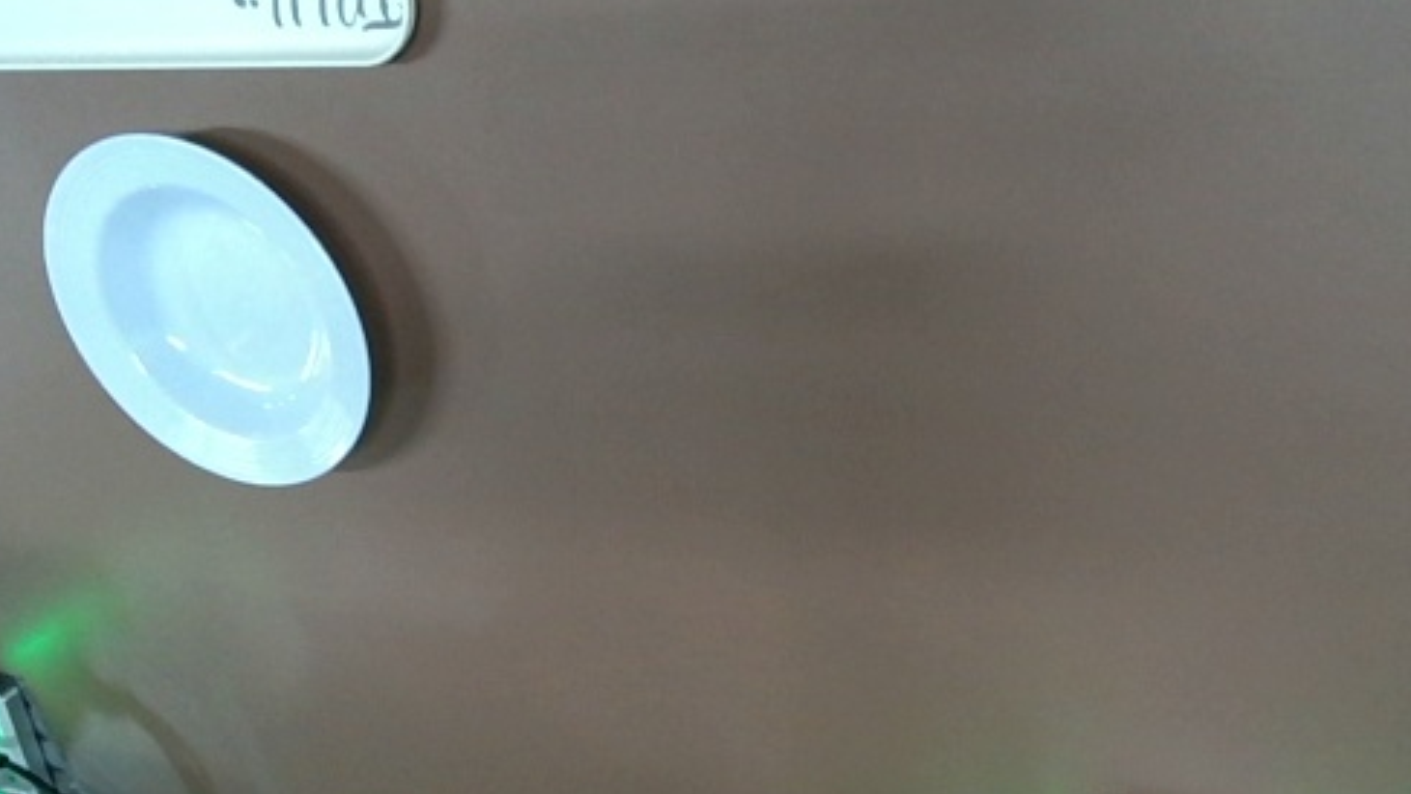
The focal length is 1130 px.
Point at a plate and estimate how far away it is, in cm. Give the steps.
Position in the image: (207, 308)
Opposite edges: (67, 168), (349, 451)
Size in pixels = √((349 - 67)² + (451 - 168)²) = 400 px
Real size ≈ 21.8 cm
Depth = focal length · real size / size in pixels = 1130 · 21.8 / 400 = 61.6 cm
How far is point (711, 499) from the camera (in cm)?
63.8
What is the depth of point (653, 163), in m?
0.553
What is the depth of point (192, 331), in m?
0.686
